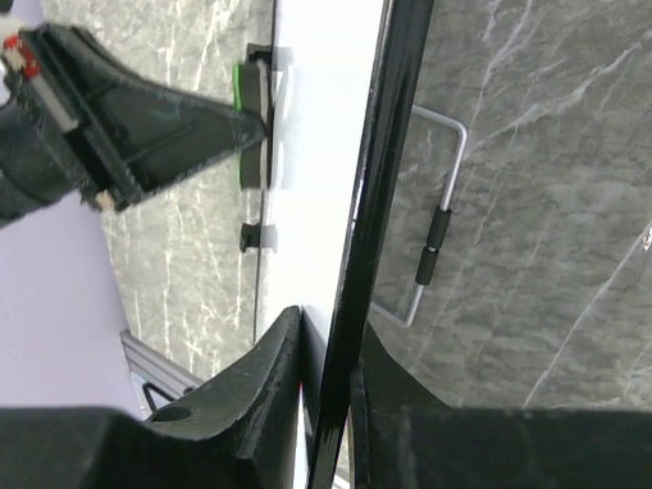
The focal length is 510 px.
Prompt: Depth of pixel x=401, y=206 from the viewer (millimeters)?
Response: In camera coordinates, pixel x=401, y=206 has a depth of 337mm.

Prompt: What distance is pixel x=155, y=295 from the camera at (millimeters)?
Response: The estimated depth of pixel x=155, y=295 from the camera is 675mm.

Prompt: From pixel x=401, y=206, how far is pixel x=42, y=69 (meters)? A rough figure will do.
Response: The estimated distance from pixel x=42, y=69 to pixel x=401, y=206 is 0.22m.

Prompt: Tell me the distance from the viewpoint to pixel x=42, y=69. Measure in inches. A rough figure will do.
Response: From the viewpoint of this photo, pixel x=42, y=69 is 10in away.

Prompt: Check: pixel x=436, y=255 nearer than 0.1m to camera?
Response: no

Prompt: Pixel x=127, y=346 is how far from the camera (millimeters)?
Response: The distance between the lens and pixel x=127, y=346 is 817mm.

